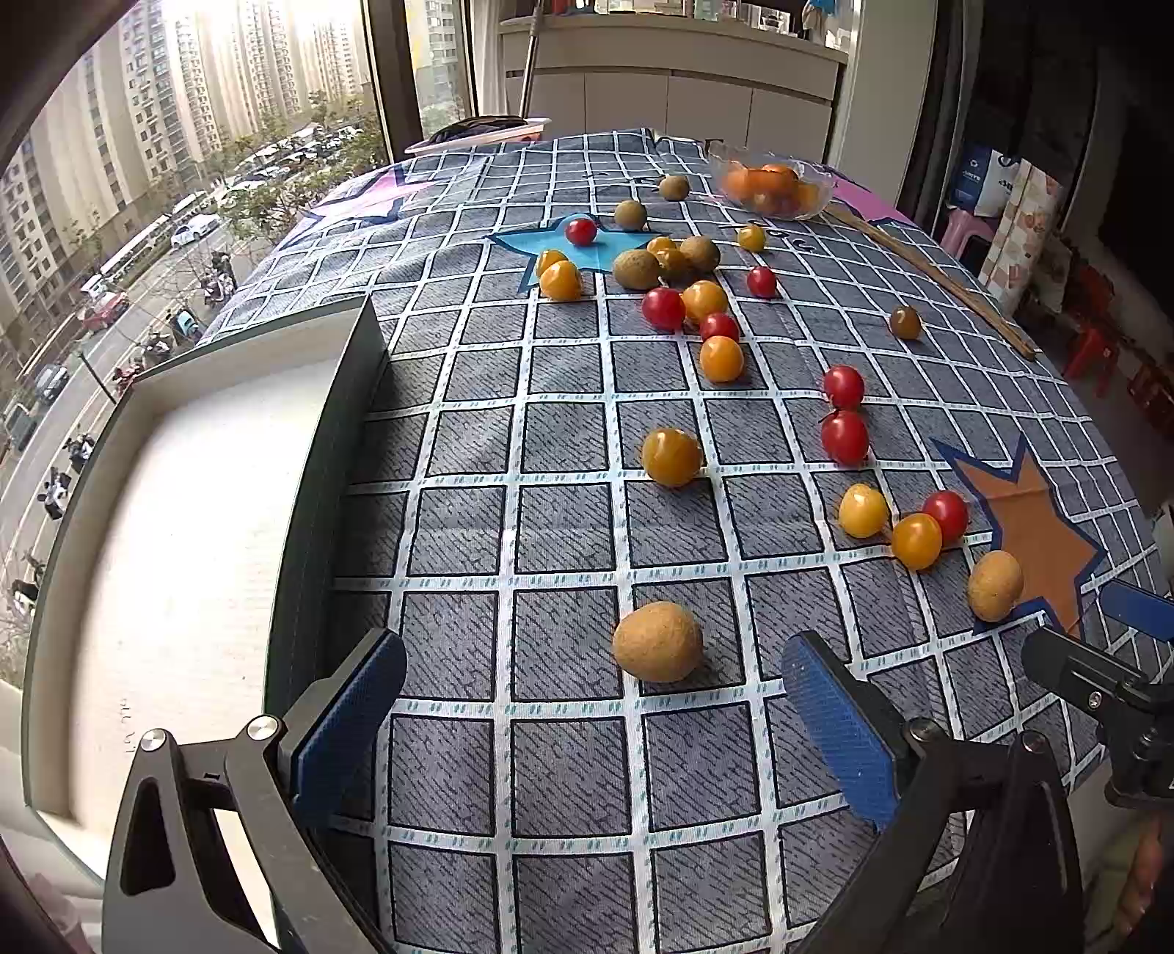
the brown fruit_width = 26 millimetres
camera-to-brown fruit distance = 117 millimetres
